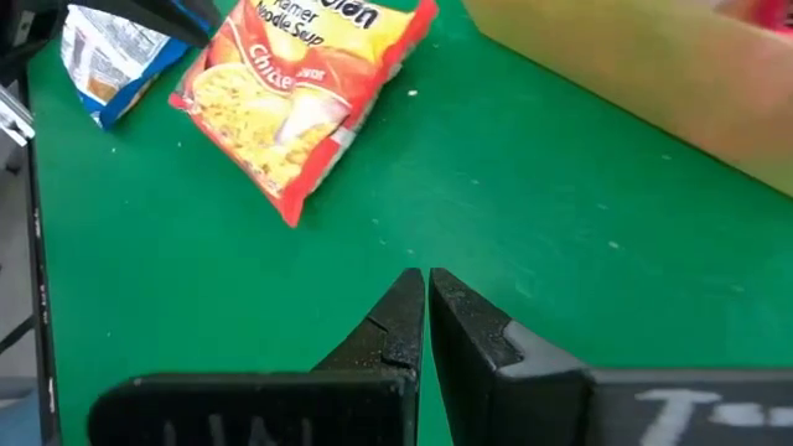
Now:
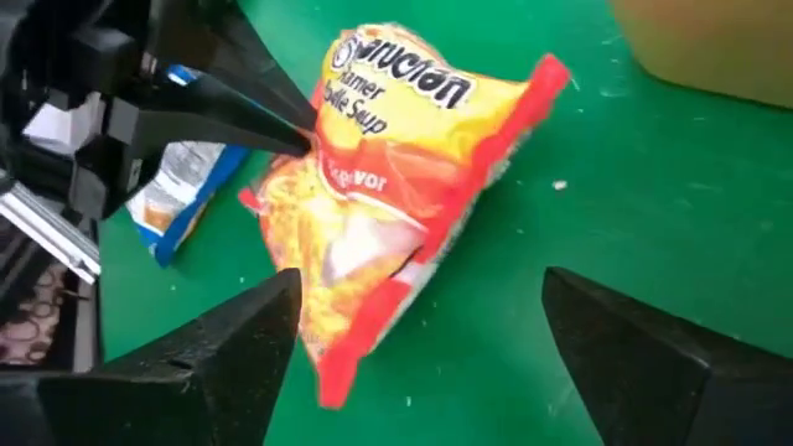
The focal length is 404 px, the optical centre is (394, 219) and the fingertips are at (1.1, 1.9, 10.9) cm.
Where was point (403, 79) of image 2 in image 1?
[330, 7]
